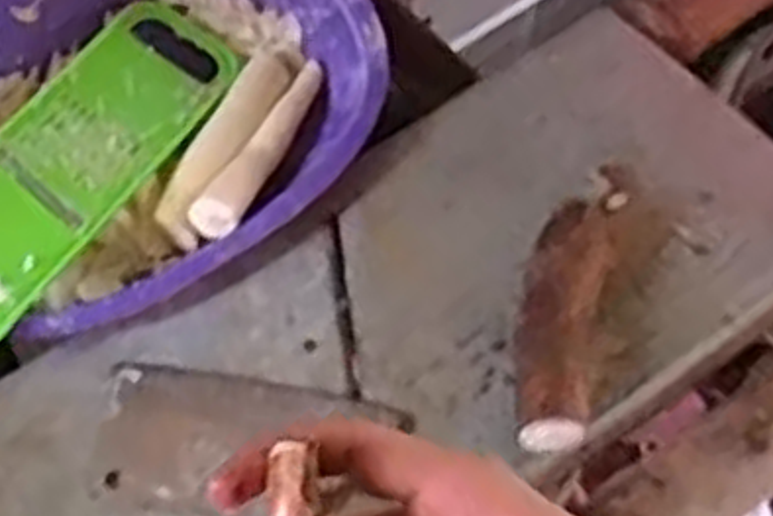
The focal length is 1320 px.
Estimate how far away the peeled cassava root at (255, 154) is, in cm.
74.8
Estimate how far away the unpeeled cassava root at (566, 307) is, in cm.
67.2
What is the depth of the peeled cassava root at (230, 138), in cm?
75.5
